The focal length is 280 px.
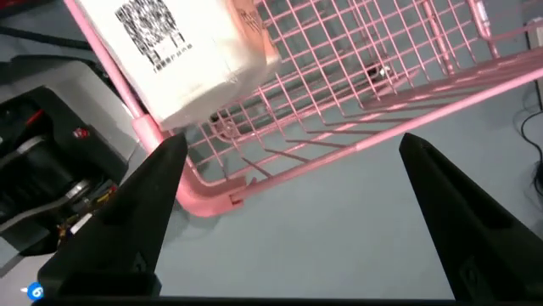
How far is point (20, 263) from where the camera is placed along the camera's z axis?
64.8 centimetres

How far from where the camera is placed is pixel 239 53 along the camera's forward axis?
17.3 cm

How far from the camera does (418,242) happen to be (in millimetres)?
975

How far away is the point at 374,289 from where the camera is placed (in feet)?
3.262

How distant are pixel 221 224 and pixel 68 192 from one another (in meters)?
0.432

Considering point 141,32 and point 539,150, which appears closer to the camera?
point 141,32

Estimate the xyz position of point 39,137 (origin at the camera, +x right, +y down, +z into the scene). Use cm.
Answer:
(-55.1, -4.5, 66.5)

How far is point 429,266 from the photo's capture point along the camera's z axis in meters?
0.993

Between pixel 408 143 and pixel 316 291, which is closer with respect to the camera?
pixel 408 143

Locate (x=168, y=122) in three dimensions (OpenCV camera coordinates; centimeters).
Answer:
(-6.7, -2.2, 18.4)

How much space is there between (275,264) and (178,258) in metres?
0.324

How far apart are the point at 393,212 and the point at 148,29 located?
971 millimetres

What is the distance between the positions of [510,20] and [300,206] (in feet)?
3.127

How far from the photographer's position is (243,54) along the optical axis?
17.5 cm

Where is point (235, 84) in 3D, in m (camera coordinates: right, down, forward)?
(-0.022, -0.047, 0.183)

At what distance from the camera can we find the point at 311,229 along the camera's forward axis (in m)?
0.937

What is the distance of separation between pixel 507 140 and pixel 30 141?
1431 millimetres

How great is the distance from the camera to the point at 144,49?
0.165 meters

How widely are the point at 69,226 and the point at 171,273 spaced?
1.138 feet

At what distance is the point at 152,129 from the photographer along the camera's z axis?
204mm
